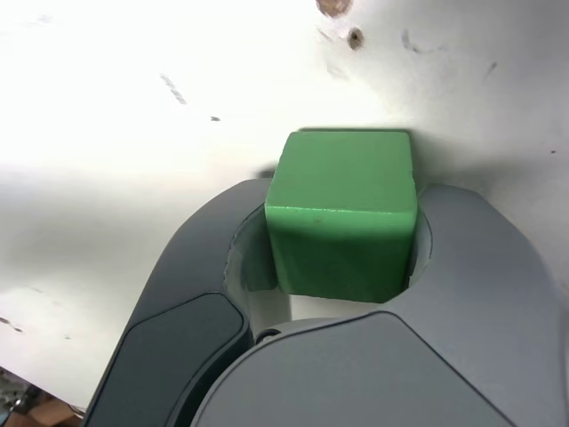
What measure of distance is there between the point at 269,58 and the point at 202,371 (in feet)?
0.308

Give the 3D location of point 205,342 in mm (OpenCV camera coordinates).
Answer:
(-14, 24, 66)

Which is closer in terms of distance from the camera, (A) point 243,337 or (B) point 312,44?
(A) point 243,337

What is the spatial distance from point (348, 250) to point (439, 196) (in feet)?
0.096

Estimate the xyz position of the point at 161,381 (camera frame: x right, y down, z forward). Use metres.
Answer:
(-0.021, 0.029, 0.060)

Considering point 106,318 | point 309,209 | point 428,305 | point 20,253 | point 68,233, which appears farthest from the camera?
point 106,318

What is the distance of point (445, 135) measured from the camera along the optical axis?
115mm

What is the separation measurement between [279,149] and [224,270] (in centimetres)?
6.7

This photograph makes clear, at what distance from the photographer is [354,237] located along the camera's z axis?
0.305ft

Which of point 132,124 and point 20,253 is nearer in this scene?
point 132,124

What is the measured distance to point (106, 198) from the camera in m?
0.176

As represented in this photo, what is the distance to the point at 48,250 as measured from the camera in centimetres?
22.3

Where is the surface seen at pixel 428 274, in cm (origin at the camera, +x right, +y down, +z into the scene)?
(2.9, 1.2, 6.9)

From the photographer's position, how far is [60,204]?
0.188m

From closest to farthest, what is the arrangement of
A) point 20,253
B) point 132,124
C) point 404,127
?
point 404,127
point 132,124
point 20,253

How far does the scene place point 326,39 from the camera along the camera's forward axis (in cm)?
10.4

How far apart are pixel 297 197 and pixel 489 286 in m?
0.049

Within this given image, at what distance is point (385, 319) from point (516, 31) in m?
0.087

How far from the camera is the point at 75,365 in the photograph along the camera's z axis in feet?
1.204

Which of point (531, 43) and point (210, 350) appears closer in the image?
point (210, 350)

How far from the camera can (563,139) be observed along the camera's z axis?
0.353 feet

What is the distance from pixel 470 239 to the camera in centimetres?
7.7

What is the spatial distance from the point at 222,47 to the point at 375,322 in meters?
0.097
